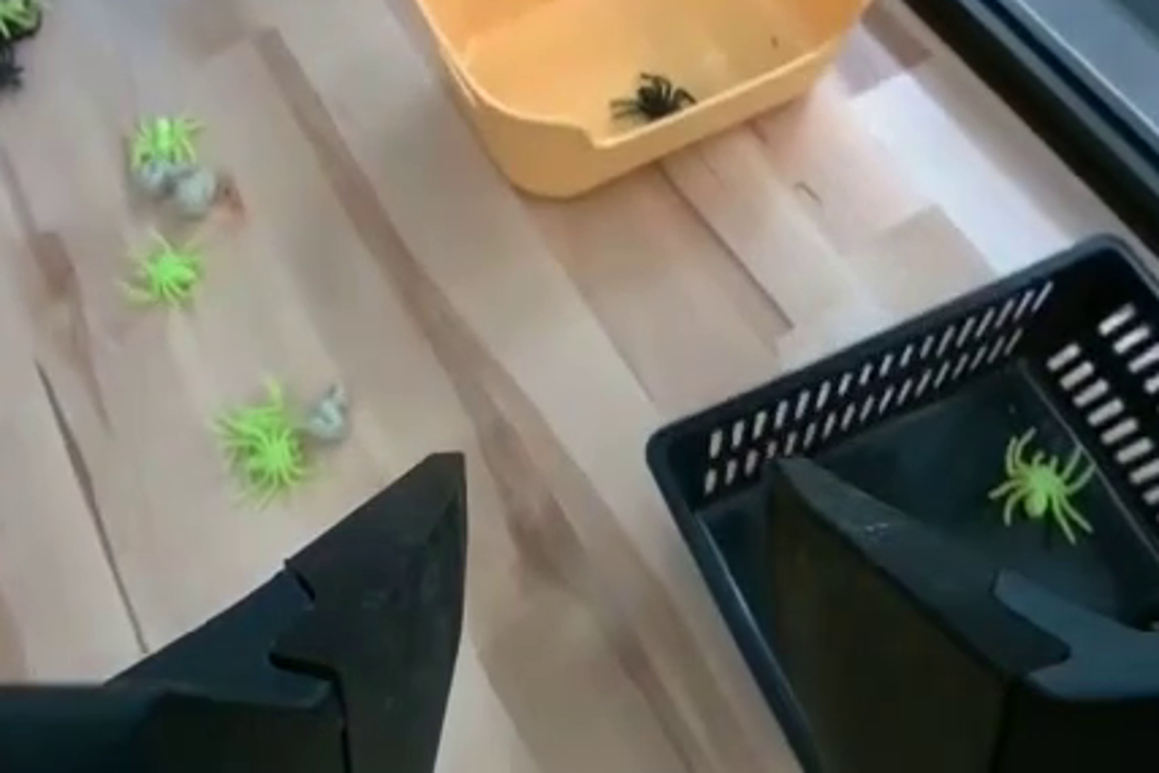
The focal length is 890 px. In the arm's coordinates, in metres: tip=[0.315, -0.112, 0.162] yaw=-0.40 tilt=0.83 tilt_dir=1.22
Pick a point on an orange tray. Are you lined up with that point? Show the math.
Orange tray: pixel (633, 9)
Going straight down, the gripper lands at: (617, 672)
Error right in the picture ~ 0.014 m
Error up in the picture ~ 0.251 m
Picture right, in the arm's axes = (cos(yaw), sin(yaw)) = (cos(-0.40), sin(-0.40)) = (0.921, -0.389)
Picture up, in the arm's axes = (-sin(yaw), cos(yaw)) = (0.389, 0.921)
Move = error right * picture right + error up * picture up = 0.014 * (0.921, -0.389) + 0.251 * (0.389, 0.921) = (0.111, 0.226) m
New position = tip + move = (0.315, -0.112) + (0.111, 0.226) = (0.426, 0.114) m
Length of the move = sqrt(0.111**2 + 0.226**2) = 0.252 m
Lined up (within 0.02 m)? 0.252 >= 0.02, so no
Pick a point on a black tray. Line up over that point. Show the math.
Black tray: pixel (1046, 459)
Going straight down, the gripper lands at: (617, 672)
Error right in the picture ~ 0.136 m
Error up in the picture ~ 0.062 m
Picture right, in the arm's axes = (cos(yaw), sin(yaw)) = (cos(-0.40), sin(-0.40)) = (0.921, -0.389)
Picture up, in the arm's axes = (-sin(yaw), cos(yaw)) = (0.389, 0.921)
Move = error right * picture right + error up * picture up = 0.136 * (0.921, -0.389) + 0.062 * (0.389, 0.921) = (0.149, 0.004) m
New position = tip + move = (0.315, -0.112) + (0.149, 0.004) = (0.464, -0.108) m
Length of the move = sqrt(0.149**2 + 0.004**2) = 0.149 m
Lined up to begin with (within 0.02 m)? 0.149 >= 0.02, so no
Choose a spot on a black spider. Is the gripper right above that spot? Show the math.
Black spider: pixel (652, 96)
Going straight down, the gripper lands at: (617, 672)
Error right in the picture ~ 0.019 m
Error up in the picture ~ 0.204 m
Picture right, in the arm's axes = (cos(yaw), sin(yaw)) = (cos(-0.40), sin(-0.40)) = (0.921, -0.389)
Picture up, in the arm's axes = (-sin(yaw), cos(yaw)) = (0.389, 0.921)
Move = error right * picture right + error up * picture up = 0.019 * (0.921, -0.389) + 0.204 * (0.389, 0.921) = (0.097, 0.180) m
New position = tip + move = (0.315, -0.112) + (0.097, 0.180) = (0.412, 0.068) m
Length of the move = sqrt(0.097**2 + 0.180**2) = 0.204 m
Lined up (within 0.02 m)? 0.204 >= 0.02, so no
